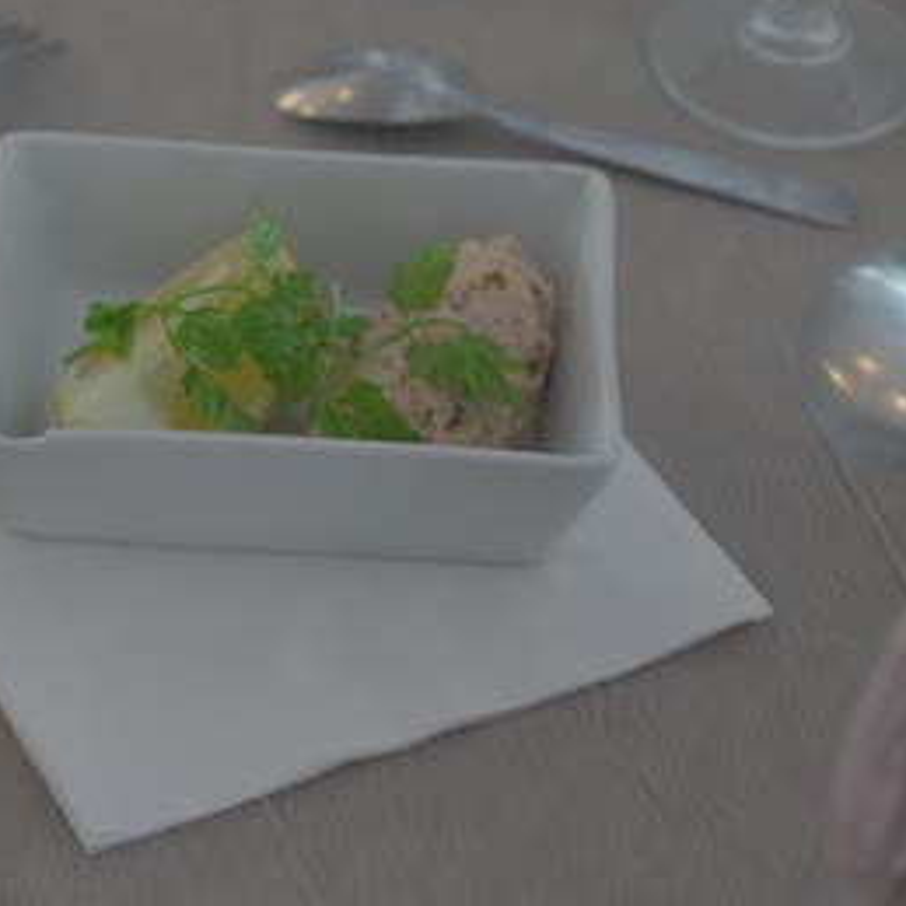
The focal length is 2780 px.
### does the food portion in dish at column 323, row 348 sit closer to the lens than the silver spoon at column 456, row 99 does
Yes.

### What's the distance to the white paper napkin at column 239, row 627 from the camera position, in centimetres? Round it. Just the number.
59

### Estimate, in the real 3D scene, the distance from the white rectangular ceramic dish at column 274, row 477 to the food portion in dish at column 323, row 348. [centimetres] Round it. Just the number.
4

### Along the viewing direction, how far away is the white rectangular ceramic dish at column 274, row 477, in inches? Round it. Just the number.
23

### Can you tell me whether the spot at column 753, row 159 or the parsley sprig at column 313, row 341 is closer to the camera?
parsley sprig at column 313, row 341

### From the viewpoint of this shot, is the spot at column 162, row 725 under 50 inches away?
Yes.

